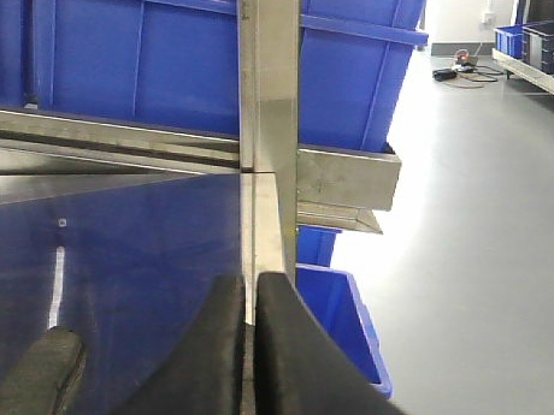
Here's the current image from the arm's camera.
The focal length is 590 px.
Estimate the camera's range to the surface at (131, 407). 7.5 cm.
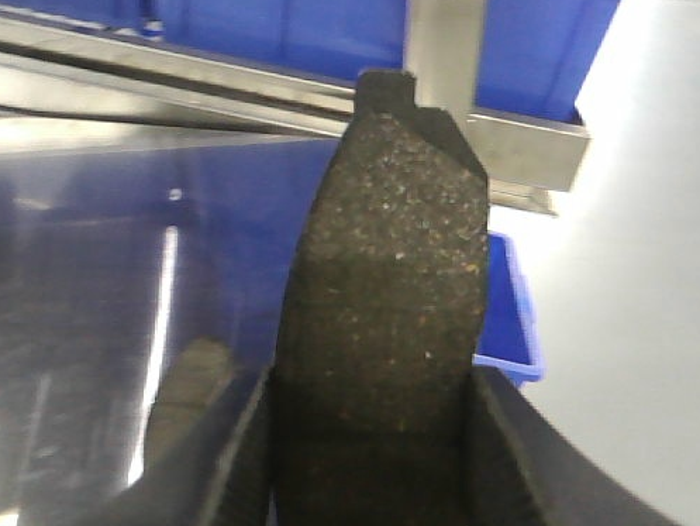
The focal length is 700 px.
Estimate the camera's range to the surface at (209, 281). 47.9 cm.
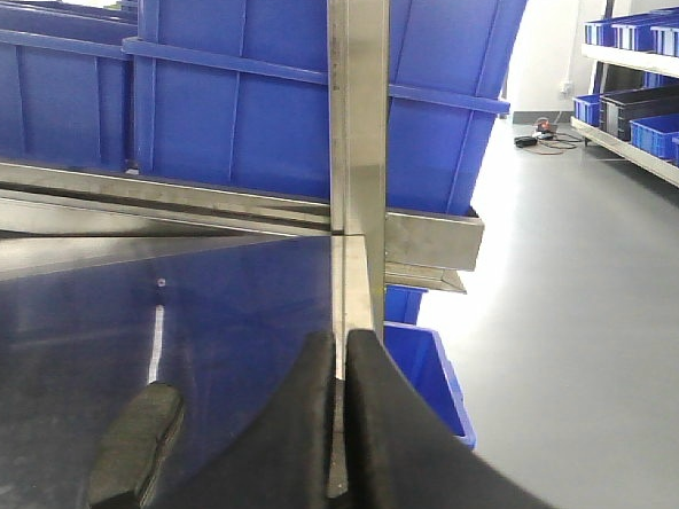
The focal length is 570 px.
Estimate the camera's range to the surface at (94, 54). 68.2 cm.
